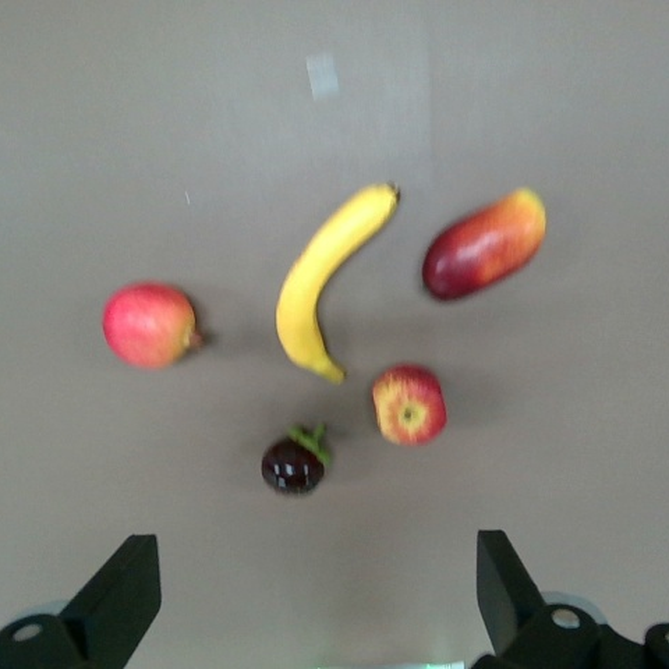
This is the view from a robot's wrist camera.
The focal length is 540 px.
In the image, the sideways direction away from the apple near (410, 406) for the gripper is left.
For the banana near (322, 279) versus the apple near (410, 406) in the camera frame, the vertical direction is up.
